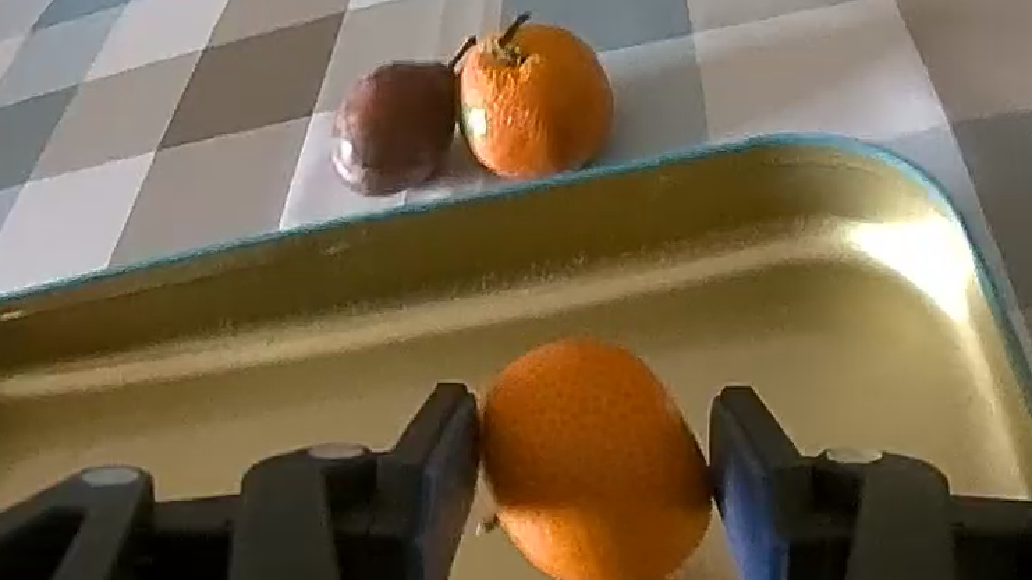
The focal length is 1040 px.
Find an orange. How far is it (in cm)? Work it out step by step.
Position in the image: (589, 458)
Edges: (499, 514), (684, 421)
Span in pixels = sqrt((684 - 499)**2 + (514 - 421)**2) = 207 px
True span ~ 2.6 cm
Distance = focal length * true span / span in pixels = 1040 * 2.6 / 207 = 13.1 cm
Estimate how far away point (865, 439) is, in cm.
19.5
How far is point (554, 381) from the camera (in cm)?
12.6
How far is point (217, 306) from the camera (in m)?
0.245
